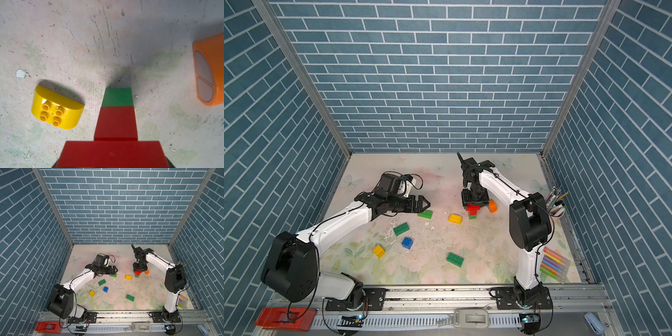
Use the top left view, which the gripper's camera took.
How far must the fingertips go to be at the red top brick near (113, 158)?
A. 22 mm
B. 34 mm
B
